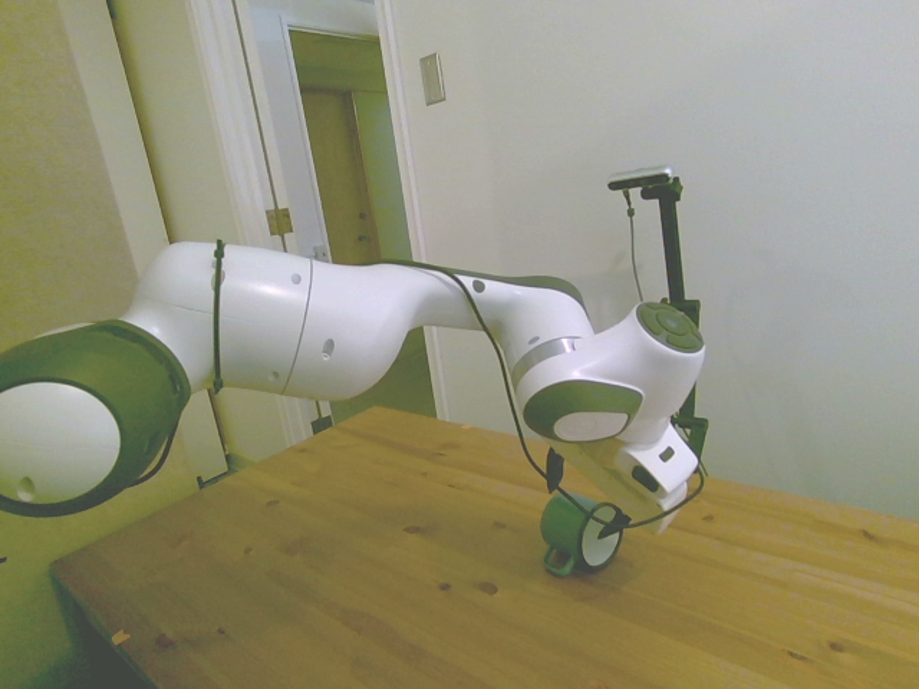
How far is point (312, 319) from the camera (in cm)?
39.0
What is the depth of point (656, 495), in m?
0.580
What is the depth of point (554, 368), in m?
0.503
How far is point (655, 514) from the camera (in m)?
0.612
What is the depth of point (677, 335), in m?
0.496
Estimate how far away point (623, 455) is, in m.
0.582
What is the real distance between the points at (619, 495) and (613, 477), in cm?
2.5
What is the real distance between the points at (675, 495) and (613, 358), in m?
0.196
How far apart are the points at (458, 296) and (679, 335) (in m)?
0.203
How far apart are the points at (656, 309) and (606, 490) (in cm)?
24.8
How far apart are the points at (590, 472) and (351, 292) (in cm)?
39.9
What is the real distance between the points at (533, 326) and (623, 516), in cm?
28.1
